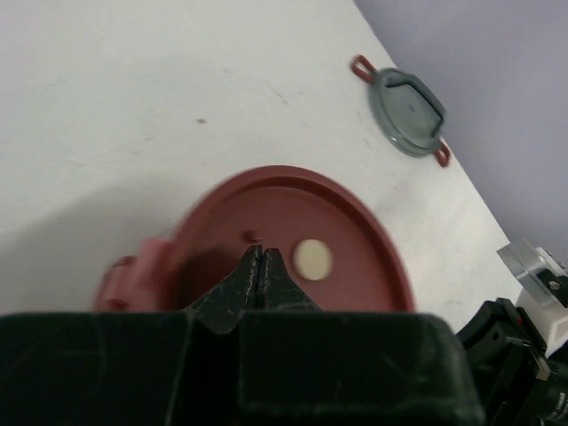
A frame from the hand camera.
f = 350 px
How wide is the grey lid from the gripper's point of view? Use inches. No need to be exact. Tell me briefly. The grey lid: about 3 inches.
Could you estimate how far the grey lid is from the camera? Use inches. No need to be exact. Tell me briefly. Approximately 20 inches.
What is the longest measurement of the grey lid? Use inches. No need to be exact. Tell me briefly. close to 6 inches
